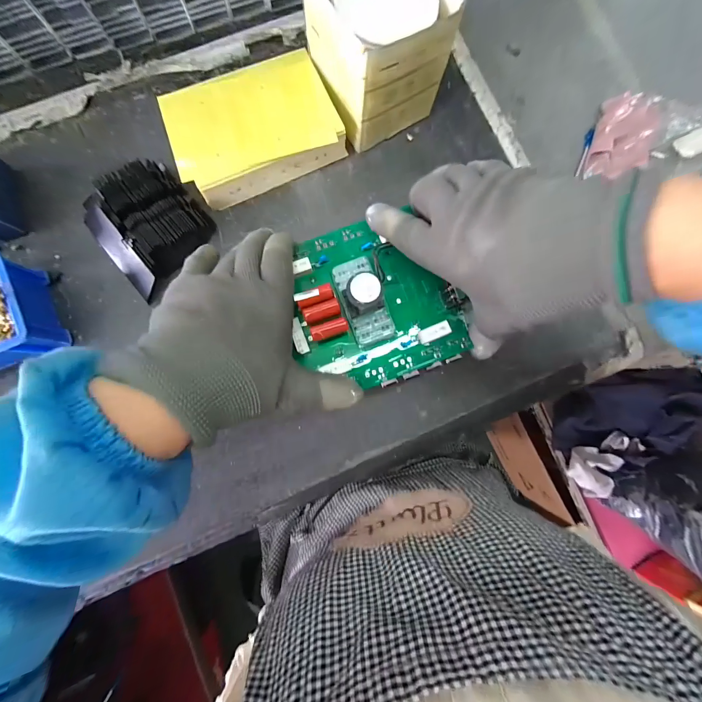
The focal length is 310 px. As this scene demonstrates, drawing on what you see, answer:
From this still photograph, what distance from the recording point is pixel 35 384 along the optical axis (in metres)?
0.14

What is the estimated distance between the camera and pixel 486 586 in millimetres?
175

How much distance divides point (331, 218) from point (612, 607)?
1.255 feet

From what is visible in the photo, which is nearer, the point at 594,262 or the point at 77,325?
the point at 594,262

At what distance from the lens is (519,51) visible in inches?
15.80

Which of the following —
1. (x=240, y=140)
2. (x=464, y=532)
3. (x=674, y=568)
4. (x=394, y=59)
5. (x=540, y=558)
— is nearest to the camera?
(x=540, y=558)

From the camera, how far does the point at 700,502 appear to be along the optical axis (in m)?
0.63

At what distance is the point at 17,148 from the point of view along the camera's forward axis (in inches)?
13.82

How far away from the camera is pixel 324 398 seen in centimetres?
20.7

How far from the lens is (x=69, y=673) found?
0.67 meters

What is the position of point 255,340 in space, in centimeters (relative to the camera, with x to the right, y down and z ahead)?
(-5.6, -0.6, 18.2)

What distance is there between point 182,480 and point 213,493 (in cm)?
15.6

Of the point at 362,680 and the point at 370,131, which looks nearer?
the point at 362,680

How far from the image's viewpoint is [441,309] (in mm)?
241

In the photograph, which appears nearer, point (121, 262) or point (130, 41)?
point (121, 262)

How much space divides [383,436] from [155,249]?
11.84 inches

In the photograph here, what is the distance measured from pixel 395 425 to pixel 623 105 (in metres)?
0.47

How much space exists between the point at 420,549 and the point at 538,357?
0.23 metres

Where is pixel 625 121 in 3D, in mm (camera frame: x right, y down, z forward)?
(322, -269, 362)

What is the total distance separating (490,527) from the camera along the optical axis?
0.22 meters

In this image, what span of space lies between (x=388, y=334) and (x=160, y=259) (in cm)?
24.2

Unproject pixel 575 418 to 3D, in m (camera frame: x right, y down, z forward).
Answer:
(0.538, 0.161, 0.741)

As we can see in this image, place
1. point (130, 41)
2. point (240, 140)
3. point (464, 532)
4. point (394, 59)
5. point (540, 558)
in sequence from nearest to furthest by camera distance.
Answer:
point (540, 558) < point (464, 532) < point (394, 59) < point (240, 140) < point (130, 41)
